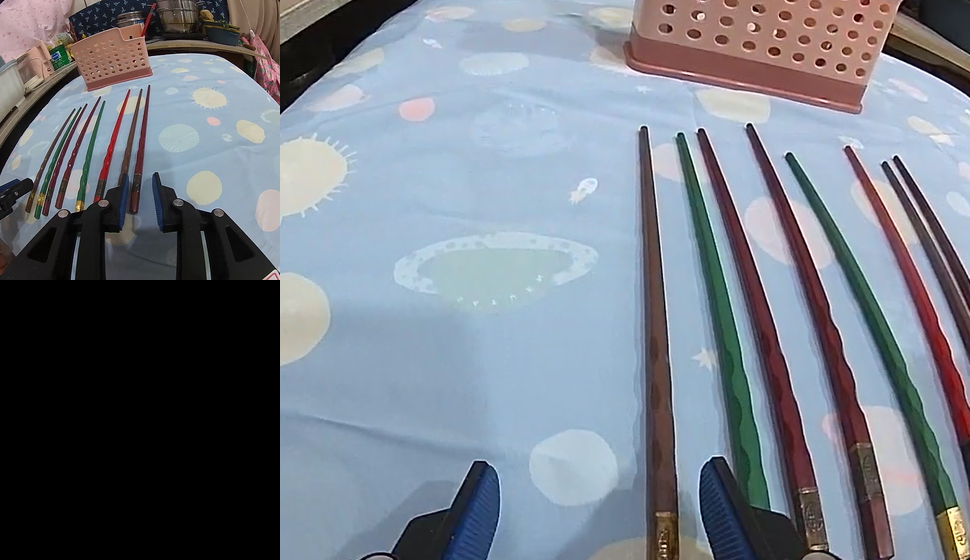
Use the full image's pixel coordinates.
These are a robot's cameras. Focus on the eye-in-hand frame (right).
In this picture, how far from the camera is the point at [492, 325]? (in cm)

16.3 centimeters

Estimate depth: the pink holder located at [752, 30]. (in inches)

12.0 inches

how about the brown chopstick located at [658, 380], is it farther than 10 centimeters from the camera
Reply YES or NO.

YES

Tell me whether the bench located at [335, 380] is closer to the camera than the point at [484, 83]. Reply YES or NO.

YES

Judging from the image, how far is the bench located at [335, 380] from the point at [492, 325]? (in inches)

2.2 inches

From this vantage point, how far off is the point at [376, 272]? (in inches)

6.8 inches

